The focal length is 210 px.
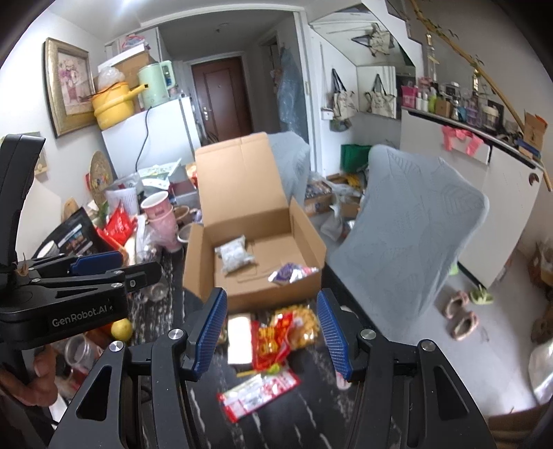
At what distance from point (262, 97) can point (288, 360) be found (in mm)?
3479

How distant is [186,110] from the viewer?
0.873 meters

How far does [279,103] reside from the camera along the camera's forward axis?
192.6 cm

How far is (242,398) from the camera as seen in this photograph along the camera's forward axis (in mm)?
273

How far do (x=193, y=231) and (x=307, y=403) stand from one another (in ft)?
1.419

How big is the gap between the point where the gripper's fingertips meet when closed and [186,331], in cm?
6.3

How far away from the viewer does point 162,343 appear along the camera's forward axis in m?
0.070

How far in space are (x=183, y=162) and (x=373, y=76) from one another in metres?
2.176

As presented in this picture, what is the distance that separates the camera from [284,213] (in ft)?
1.853

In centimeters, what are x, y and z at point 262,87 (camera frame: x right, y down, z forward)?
(-15.7, -231.4, 273.4)

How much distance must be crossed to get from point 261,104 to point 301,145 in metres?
2.934

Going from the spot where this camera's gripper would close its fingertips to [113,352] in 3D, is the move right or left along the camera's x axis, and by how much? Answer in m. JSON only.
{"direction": "left", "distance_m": 0.064}

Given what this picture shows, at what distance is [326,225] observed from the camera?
69.03 inches

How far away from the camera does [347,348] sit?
0.074 meters

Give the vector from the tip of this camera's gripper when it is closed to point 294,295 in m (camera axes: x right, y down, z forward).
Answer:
(0.043, 0.080, 0.271)

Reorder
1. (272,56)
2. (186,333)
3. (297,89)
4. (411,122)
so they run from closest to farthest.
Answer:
(186,333) < (411,122) < (297,89) < (272,56)

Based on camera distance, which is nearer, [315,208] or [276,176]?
[276,176]

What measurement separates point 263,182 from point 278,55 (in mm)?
2692

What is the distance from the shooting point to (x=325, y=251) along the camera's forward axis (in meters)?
0.370

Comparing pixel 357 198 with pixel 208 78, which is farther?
pixel 208 78

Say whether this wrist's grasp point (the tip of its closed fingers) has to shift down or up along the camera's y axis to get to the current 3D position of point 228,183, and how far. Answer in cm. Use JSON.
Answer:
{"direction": "up", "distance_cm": 18.0}

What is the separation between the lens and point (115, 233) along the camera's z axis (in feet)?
1.779

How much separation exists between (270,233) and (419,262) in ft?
1.494

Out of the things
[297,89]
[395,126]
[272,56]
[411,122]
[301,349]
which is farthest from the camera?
[272,56]

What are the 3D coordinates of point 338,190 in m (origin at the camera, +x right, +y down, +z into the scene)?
(0.615, -0.421, 1.890)

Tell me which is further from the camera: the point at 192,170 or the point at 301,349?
the point at 192,170

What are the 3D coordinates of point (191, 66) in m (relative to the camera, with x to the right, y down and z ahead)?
(-1.375, -2.889, 2.585)
